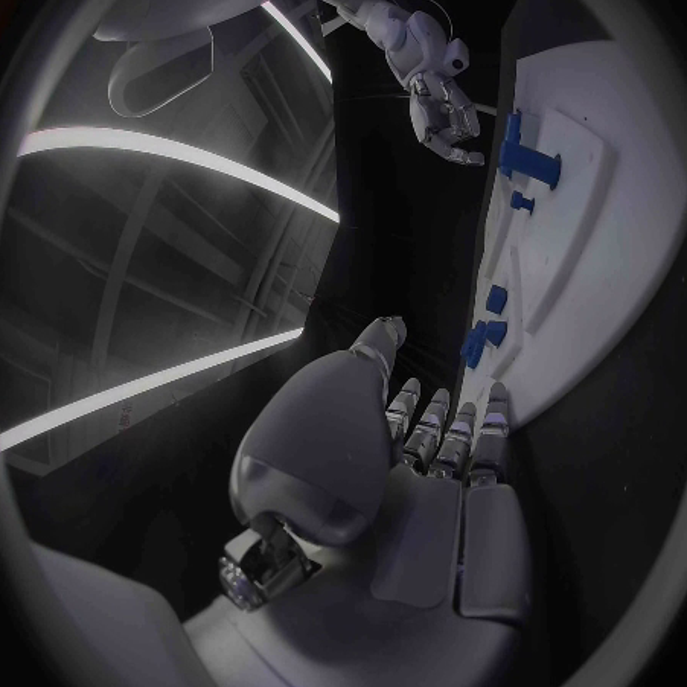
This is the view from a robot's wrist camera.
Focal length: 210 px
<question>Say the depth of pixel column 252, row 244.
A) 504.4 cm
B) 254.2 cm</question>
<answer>B) 254.2 cm</answer>
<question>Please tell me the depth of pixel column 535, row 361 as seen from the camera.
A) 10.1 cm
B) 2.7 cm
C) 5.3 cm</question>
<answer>A) 10.1 cm</answer>
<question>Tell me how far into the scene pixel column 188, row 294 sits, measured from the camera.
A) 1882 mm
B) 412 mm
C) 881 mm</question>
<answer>A) 1882 mm</answer>
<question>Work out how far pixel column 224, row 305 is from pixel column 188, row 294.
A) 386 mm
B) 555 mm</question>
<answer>B) 555 mm</answer>
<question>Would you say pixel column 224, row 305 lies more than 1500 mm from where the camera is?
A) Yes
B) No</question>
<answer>A) Yes</answer>
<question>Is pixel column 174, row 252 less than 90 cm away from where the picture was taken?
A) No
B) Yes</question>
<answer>A) No</answer>
